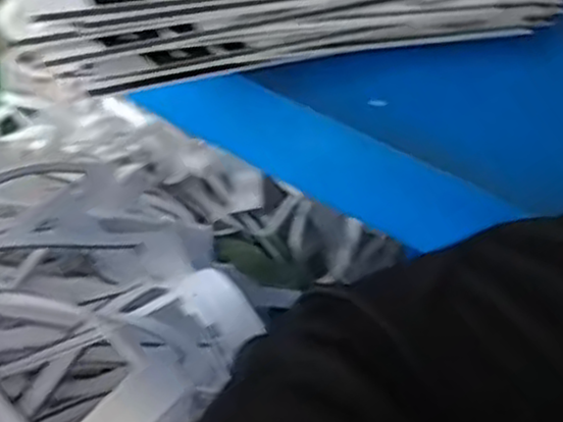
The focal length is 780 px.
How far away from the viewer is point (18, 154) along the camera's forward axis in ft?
3.050

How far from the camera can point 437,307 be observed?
0.304 meters

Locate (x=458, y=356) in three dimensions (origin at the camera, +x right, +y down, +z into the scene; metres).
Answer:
(0.069, 0.056, 0.301)

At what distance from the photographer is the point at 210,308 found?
546 millimetres

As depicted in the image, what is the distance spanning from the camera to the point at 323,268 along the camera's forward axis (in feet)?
3.484

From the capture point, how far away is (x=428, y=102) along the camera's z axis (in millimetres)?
498

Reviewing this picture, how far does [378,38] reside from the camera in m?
0.441

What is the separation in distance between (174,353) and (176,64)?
20.3 cm

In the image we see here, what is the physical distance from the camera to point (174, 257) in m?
0.652

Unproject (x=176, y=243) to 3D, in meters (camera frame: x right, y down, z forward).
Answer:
(-0.082, 0.025, 0.657)

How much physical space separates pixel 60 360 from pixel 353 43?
0.932 feet

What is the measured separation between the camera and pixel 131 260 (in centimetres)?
64.9

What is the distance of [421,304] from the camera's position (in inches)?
12.04

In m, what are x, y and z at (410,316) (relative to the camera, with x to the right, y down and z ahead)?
(0.051, 0.041, 0.305)

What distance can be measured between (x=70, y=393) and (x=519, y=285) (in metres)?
0.369
